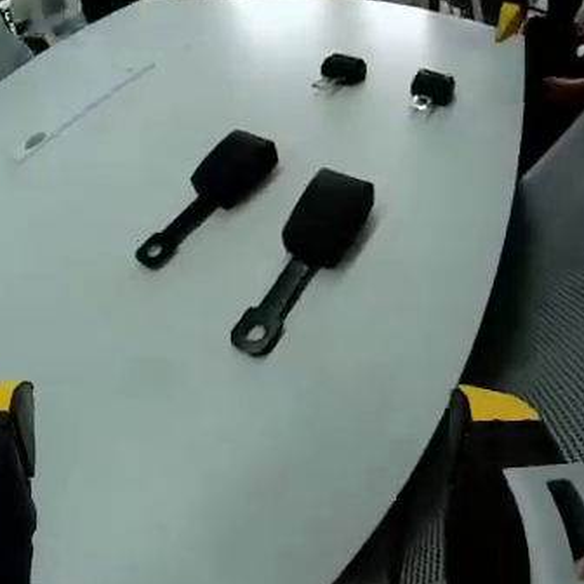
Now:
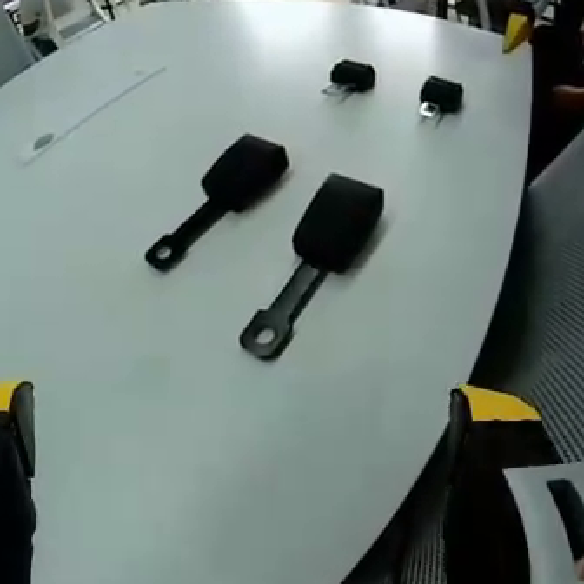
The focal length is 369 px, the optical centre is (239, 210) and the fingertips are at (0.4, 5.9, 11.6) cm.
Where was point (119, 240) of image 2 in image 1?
[110, 237]
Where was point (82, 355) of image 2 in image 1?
[76, 353]
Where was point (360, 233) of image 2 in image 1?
[350, 228]
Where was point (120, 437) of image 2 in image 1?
[115, 434]
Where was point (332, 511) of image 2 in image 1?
[326, 509]
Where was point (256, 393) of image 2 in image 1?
[249, 392]
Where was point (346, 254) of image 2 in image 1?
[337, 249]
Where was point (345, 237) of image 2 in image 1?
[335, 232]
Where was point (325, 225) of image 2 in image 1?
[315, 220]
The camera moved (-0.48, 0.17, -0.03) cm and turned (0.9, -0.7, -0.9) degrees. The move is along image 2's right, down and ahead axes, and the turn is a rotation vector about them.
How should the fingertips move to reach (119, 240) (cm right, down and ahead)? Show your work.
In image 1: (110, 237)
Lens distortion: small
With the camera's turn undone = (110, 237) rotated by (-0.9, 0.7, 0.9) degrees = (114, 241)
Shift in x = 114 − 119 = -5 px, too small to triangulate
Estimated depth ≈ 32.1 cm
Right of the camera ≈ -10.9 cm
Down from the camera ≈ 2.8 cm
From the fingertips = (right, down, depth) − fingertips = (-10.9, 2.8, 32.1) − (0.4, 5.9, 11.6) = (-11.3, -3.1, 20.5) cm
Would closing now pinch that exact spot? no
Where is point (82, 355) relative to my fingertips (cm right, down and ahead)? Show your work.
In image 1: (76, 353)
Lens distortion: too large to triangulate
Estimated depth ≈ 24.7 cm
Right of the camera ≈ -12.0 cm
Down from the camera ≈ 11.0 cm
From the fingertips = (right, down, depth) − fingertips = (-12.0, 11.0, 24.7) − (0.4, 5.9, 11.6) = (-12.4, 5.1, 13.1) cm
Would closing now pinch that exact spot? no
